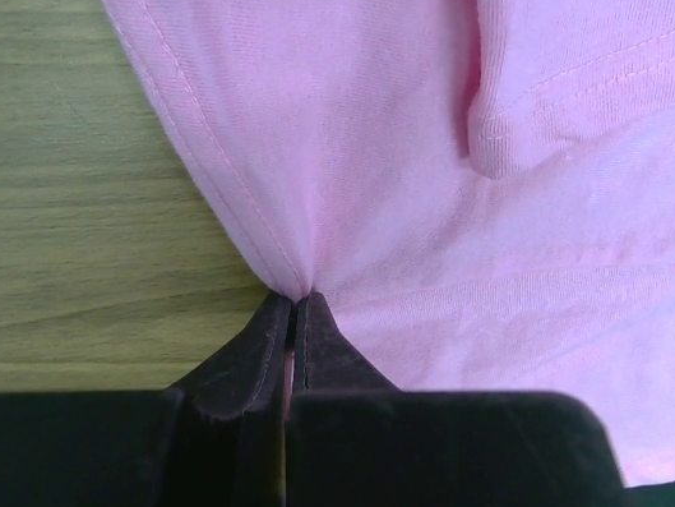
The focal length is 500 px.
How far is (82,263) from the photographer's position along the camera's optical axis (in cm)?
13.3

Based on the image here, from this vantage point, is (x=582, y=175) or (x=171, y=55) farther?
(x=582, y=175)

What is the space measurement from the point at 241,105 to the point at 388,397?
0.096 meters

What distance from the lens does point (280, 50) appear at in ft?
0.362

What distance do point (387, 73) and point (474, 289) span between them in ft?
0.248

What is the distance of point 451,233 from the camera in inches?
5.72

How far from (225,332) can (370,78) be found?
3.46 inches

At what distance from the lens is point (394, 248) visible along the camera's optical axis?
145mm

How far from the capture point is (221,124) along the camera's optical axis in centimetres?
11.6

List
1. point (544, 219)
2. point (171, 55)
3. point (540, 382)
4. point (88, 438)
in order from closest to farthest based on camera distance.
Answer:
point (88, 438)
point (171, 55)
point (544, 219)
point (540, 382)

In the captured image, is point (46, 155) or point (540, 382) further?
point (540, 382)

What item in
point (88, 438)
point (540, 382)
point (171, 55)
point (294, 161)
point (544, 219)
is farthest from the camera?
point (540, 382)

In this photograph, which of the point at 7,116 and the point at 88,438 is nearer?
the point at 88,438

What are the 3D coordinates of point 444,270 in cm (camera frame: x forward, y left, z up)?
(15.3, -3.2, -0.5)

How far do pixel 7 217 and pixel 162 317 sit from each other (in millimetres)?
50

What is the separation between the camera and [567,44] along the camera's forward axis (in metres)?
0.115

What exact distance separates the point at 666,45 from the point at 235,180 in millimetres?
110

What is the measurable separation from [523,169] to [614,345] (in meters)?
0.095

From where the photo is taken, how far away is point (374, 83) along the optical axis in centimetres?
11.8

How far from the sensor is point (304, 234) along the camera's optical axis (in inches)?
5.43

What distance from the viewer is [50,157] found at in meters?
0.114

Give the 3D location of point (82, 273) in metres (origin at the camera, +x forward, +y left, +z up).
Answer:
(0.135, 0.070, -0.006)

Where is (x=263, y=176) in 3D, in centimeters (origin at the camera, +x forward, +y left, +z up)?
(12.6, 1.9, 1.9)
